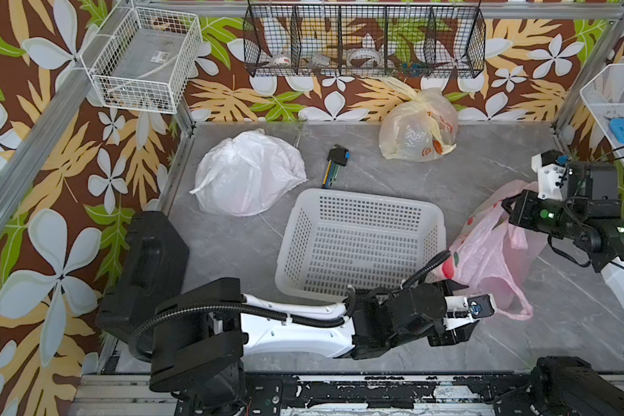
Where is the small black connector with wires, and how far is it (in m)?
(337, 157), 1.124 m
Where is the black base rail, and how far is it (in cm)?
(511, 395), 74.8 cm
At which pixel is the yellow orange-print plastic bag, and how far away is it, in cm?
(422, 128), 106.8 cm
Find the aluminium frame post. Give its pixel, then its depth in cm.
(602, 58), 104.8 cm
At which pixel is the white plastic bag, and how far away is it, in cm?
(267, 170), 96.6 cm
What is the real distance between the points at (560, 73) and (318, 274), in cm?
88.3
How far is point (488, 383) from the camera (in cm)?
77.7
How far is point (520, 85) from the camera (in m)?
1.157
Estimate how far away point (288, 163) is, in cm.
100.4
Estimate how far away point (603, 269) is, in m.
0.523
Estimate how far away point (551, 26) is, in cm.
100.6
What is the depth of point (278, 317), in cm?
48.4
